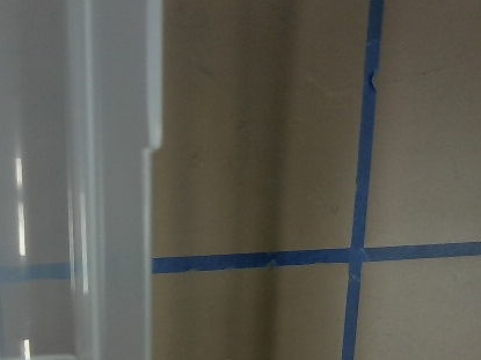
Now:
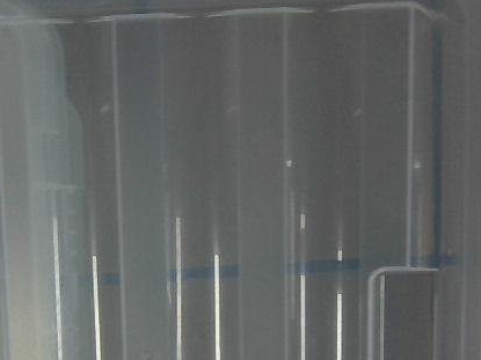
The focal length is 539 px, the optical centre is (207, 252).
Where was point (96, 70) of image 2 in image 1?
out of view
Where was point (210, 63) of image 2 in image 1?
out of view
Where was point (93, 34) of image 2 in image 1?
out of view
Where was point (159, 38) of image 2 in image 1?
out of view
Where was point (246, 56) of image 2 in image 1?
out of view
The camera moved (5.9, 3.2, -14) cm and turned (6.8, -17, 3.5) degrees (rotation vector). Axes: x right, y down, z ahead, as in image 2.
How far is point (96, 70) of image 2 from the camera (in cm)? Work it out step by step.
Same point in image 1: out of view, so can't triangulate
Depth ~ 44.3 cm
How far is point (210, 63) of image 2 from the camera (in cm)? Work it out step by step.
Same point in image 1: out of view, so can't triangulate
Depth ~ 44.2 cm
